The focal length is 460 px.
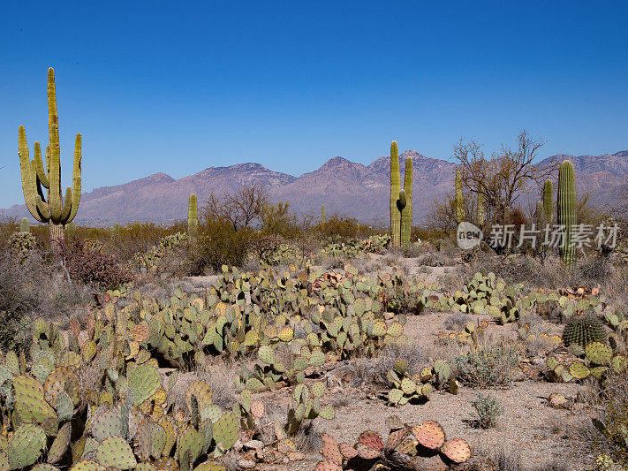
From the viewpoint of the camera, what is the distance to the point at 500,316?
7317mm

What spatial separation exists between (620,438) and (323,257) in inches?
495

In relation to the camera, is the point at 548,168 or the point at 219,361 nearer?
the point at 219,361

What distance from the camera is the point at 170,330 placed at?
5428 millimetres

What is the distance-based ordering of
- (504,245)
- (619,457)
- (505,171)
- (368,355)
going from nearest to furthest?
(619,457)
(368,355)
(504,245)
(505,171)

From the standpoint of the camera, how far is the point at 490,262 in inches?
513

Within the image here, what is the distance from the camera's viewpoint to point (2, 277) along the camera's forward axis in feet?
17.8

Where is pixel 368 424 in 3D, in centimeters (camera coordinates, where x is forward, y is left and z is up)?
(394, -47, -162)

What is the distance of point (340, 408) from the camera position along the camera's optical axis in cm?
435

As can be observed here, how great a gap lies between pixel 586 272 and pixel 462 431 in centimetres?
941

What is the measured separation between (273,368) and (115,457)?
2.64m

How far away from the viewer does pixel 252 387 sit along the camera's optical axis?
450cm

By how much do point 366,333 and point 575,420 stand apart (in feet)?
8.25

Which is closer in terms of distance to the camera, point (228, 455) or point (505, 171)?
point (228, 455)

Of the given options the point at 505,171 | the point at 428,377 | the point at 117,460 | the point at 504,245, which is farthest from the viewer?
the point at 505,171

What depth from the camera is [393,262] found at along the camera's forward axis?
624 inches

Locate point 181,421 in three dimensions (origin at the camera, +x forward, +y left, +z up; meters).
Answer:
(3.00, 0.88, -1.23)

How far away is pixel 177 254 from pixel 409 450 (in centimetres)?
1228

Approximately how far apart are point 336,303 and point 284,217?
1238 cm

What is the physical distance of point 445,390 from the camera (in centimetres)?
478

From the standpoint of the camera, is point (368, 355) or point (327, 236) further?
point (327, 236)

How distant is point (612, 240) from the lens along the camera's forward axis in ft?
46.4

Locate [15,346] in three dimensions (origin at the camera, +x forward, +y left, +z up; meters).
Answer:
(5.47, 3.64, -1.36)
